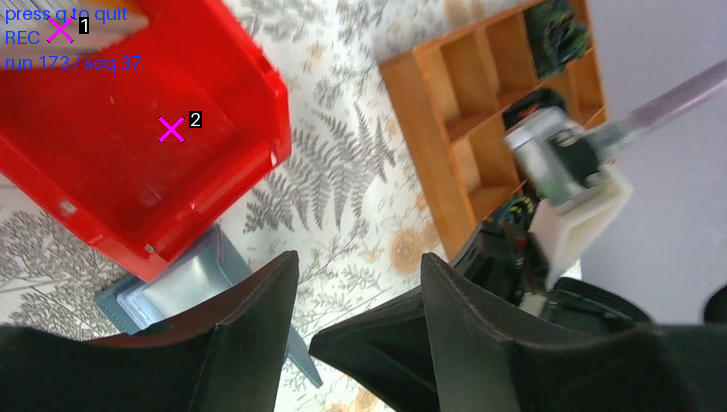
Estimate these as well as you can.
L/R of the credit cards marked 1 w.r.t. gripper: Left.
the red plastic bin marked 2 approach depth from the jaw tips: 108 mm.
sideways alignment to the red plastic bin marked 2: 122 mm left.
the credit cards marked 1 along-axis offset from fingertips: 77 mm.
